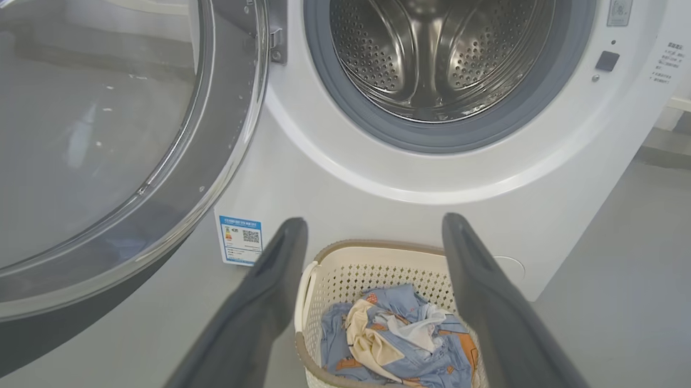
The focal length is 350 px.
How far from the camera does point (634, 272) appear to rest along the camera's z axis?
736mm

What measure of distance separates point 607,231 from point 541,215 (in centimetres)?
51.9

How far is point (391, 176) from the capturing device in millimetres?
505

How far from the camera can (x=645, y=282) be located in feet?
2.34

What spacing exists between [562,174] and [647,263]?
1.806ft

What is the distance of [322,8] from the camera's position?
0.37m

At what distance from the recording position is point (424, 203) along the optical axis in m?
0.51

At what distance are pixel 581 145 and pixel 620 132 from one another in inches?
1.86

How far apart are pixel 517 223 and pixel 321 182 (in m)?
0.30

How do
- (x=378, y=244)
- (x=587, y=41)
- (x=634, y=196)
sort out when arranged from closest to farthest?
(x=587, y=41) < (x=378, y=244) < (x=634, y=196)

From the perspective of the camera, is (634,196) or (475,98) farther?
(634,196)

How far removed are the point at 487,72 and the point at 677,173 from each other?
4.136 ft

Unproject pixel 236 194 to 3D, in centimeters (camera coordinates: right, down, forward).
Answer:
(-15.7, 0.1, 53.4)

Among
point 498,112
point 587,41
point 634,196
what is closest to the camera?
point 587,41

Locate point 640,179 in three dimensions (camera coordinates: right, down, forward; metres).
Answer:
(0.997, -0.045, 1.088)

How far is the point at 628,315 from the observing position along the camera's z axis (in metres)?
0.64

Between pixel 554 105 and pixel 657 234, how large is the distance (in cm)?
74.6

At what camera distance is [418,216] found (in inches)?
20.65

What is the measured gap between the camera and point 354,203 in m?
0.52

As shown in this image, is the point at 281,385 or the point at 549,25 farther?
the point at 281,385

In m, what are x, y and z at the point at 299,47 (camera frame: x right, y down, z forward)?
(-0.054, -0.169, 0.402)

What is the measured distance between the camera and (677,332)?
616mm
